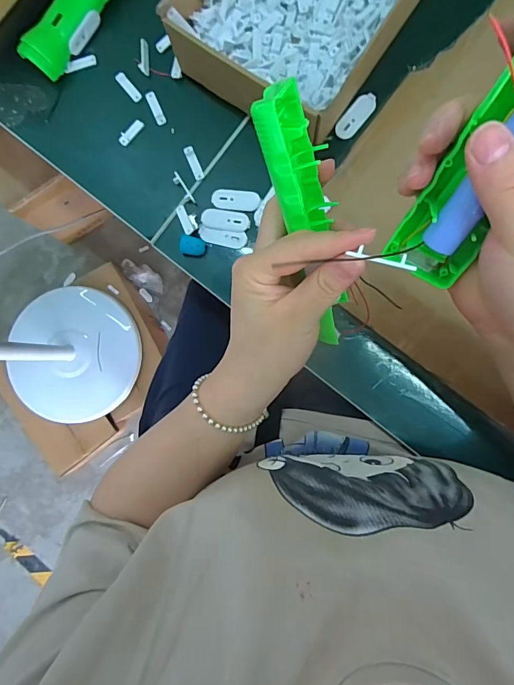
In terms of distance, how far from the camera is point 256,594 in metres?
0.218

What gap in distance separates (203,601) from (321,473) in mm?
109

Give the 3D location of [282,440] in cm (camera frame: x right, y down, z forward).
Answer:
(2.4, 9.6, 39.8)

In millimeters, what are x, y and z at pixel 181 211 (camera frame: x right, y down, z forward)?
(-78, -135, 406)

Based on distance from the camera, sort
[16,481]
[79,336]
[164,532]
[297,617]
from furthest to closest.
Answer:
1. [16,481]
2. [79,336]
3. [164,532]
4. [297,617]

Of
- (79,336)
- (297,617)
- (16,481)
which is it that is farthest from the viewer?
(16,481)

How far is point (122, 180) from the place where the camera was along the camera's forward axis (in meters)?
0.418

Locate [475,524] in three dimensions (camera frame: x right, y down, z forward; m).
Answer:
(0.128, 0.107, 0.243)

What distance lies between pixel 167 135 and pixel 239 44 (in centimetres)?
10.9

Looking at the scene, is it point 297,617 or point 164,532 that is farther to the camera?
point 164,532

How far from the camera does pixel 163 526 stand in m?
0.282

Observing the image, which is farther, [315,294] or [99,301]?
[99,301]

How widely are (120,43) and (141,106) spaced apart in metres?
0.072

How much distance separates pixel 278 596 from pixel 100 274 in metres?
1.040

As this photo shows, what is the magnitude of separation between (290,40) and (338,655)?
491mm

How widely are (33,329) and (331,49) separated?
0.990 m

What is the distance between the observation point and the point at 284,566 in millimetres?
231

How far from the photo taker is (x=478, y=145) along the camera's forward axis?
0.520 ft

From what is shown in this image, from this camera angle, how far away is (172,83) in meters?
0.414

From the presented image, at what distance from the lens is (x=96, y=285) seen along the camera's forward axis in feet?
3.545

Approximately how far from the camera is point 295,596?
21.8cm

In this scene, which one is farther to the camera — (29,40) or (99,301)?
(99,301)

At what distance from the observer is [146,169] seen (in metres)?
0.415
